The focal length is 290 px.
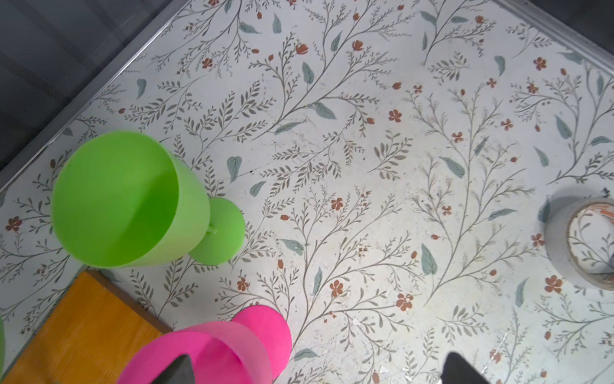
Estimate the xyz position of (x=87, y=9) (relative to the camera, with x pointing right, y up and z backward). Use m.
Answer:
(-0.272, 0.210, -0.381)

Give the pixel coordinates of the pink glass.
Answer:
[216, 376]

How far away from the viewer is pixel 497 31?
0.384 m

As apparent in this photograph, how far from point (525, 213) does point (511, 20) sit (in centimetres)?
24.3

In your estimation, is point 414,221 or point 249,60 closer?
point 414,221

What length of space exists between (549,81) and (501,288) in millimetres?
252

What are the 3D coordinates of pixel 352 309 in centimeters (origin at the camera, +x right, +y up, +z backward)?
(5.1, -12.2, -31.7)

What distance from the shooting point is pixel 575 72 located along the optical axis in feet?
1.187

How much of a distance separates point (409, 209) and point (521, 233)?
0.417ft

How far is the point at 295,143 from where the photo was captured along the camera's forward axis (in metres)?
0.367

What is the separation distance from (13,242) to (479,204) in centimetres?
55.8

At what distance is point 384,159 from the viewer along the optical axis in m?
0.354

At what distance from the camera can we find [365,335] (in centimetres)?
30.9

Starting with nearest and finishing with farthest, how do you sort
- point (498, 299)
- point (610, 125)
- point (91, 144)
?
point (91, 144) < point (498, 299) < point (610, 125)

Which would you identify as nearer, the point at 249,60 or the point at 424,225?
the point at 424,225

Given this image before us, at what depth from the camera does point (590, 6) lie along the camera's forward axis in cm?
39.5

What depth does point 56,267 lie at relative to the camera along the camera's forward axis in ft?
1.154

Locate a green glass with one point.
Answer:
[126,201]

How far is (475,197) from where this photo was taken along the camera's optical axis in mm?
335

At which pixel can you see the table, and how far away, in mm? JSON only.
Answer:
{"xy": [350, 169], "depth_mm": 354}
